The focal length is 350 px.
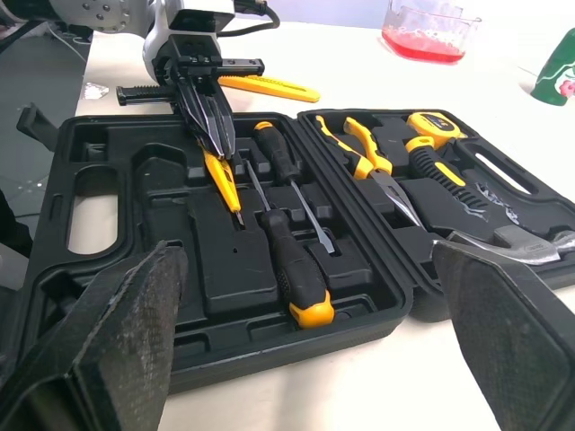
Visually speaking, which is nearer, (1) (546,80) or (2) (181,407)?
(2) (181,407)

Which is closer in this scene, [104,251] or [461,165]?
[104,251]

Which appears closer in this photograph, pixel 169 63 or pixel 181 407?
pixel 181 407

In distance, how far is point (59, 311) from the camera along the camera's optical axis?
0.570 feet

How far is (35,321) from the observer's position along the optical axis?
15.7cm

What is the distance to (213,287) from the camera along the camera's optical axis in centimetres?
18.9

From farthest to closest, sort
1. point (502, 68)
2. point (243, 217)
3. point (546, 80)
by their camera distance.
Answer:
point (502, 68), point (546, 80), point (243, 217)

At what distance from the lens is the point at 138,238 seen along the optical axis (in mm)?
210

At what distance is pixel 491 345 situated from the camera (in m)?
0.07

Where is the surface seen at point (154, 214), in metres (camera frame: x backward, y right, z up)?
(-0.241, -0.092, 0.001)

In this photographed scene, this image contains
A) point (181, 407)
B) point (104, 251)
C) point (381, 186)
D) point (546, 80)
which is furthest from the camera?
point (546, 80)

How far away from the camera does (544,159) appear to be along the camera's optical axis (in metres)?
0.41

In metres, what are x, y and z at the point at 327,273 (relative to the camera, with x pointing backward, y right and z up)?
(-0.209, 0.023, -0.034)

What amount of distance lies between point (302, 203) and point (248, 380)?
0.417 feet

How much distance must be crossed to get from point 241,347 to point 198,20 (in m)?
0.23

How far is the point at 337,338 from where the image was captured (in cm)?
17.1

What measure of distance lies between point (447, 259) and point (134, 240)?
6.83 inches

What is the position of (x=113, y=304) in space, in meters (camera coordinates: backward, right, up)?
(-0.062, -0.031, -0.016)

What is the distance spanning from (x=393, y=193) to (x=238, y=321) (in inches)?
6.07

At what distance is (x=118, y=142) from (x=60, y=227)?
0.10m

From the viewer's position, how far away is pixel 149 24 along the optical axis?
0.32 meters

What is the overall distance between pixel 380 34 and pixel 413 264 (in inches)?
28.07

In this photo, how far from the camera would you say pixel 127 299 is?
0.211ft
